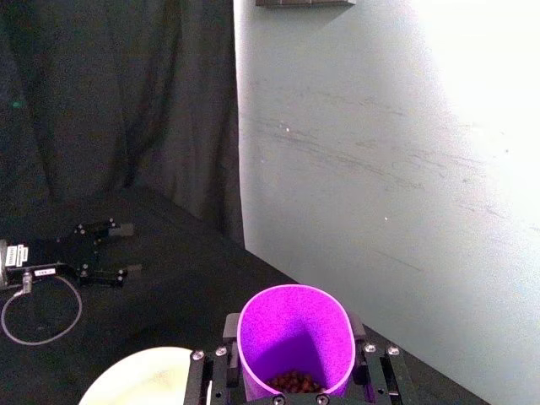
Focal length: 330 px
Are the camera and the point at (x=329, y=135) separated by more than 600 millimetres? Yes.
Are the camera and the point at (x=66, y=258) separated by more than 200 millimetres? Yes.
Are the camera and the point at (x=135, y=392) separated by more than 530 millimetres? No.
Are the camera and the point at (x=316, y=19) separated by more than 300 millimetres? Yes.
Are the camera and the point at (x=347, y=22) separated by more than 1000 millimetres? No.
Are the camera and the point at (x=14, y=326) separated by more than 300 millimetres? Yes.
